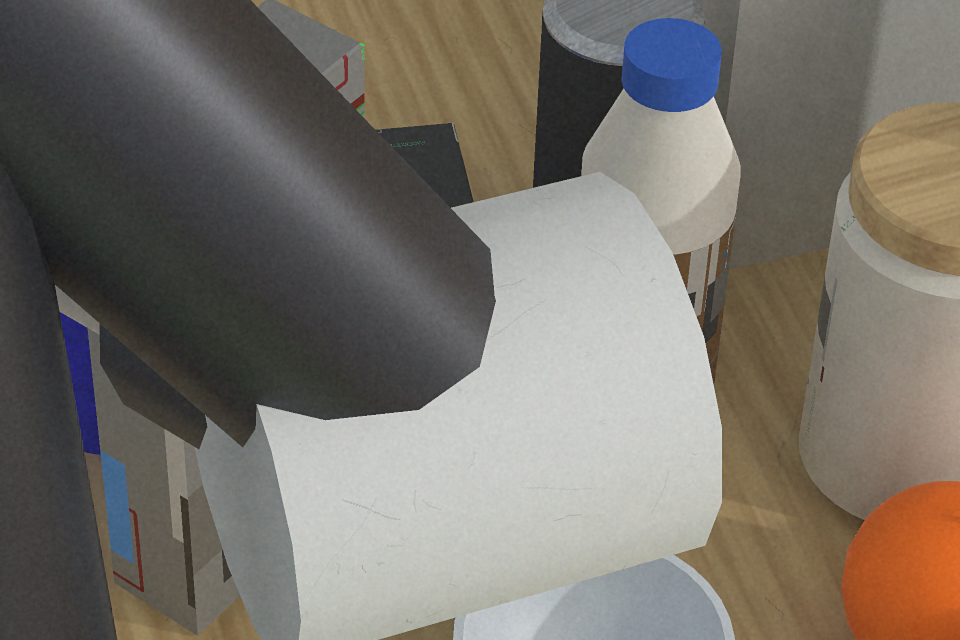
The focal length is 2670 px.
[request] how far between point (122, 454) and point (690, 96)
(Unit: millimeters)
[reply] 205
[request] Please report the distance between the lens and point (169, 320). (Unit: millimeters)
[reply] 470
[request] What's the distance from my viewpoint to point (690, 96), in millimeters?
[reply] 814
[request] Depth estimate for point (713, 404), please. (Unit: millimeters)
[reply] 511
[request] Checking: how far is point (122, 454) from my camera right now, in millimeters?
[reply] 811
